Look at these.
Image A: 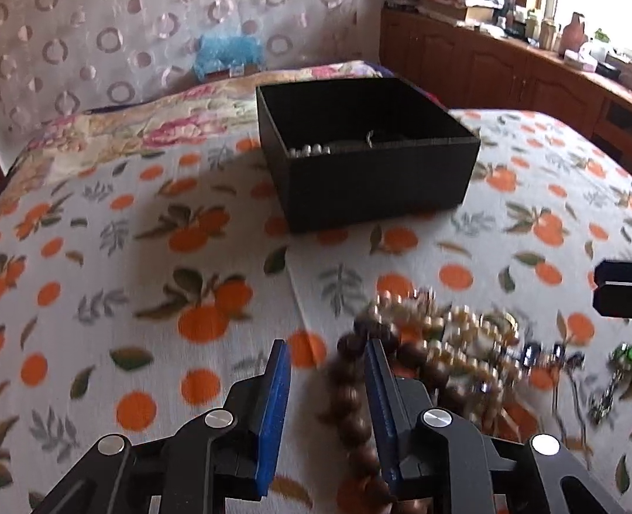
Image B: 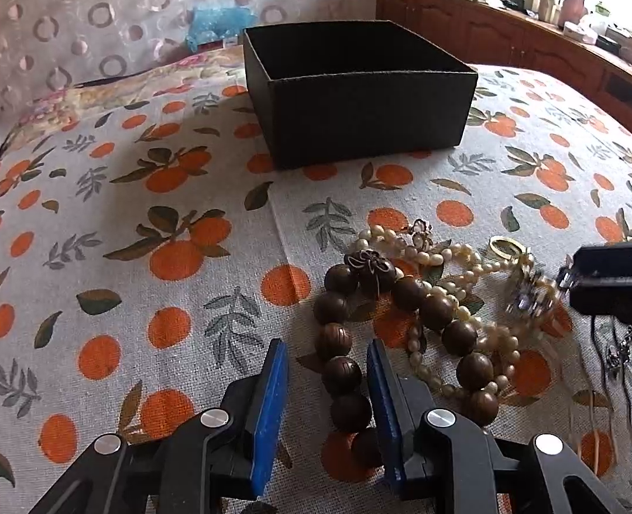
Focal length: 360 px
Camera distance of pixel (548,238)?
approximately 172 mm
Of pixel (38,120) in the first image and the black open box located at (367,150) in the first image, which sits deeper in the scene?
pixel (38,120) in the first image
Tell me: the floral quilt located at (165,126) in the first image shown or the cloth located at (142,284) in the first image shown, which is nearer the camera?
the cloth
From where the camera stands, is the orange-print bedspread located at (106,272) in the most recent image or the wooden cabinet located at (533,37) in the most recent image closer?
the orange-print bedspread
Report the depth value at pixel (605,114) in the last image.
approximately 313 mm
